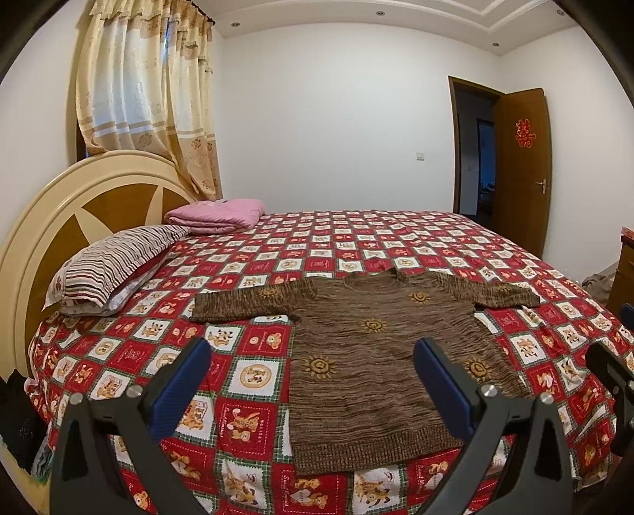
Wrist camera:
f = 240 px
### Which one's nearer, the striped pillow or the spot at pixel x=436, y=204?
The striped pillow is the nearer one.

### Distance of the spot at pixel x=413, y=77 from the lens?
I'd estimate 1.72 metres.

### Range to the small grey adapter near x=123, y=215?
I don't see a small grey adapter.

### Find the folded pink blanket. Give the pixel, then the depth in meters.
x=218, y=216, 1.15 metres

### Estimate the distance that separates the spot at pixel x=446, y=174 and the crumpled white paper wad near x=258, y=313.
I don't see a crumpled white paper wad.

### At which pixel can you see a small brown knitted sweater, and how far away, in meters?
x=369, y=357, 0.36 metres

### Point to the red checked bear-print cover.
x=254, y=376

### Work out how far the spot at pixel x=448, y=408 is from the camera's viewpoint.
I'd estimate 0.07 metres.

